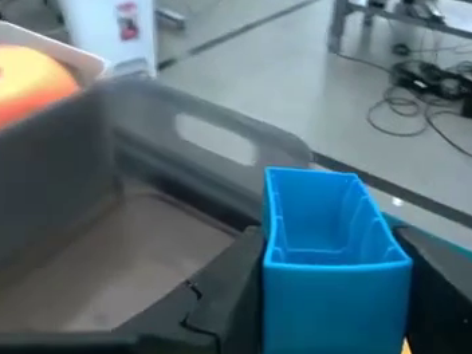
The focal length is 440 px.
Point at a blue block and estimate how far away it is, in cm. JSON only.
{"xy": [322, 254], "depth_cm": 13.6}
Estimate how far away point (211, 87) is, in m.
2.139
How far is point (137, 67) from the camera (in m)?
2.072
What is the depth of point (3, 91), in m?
0.227
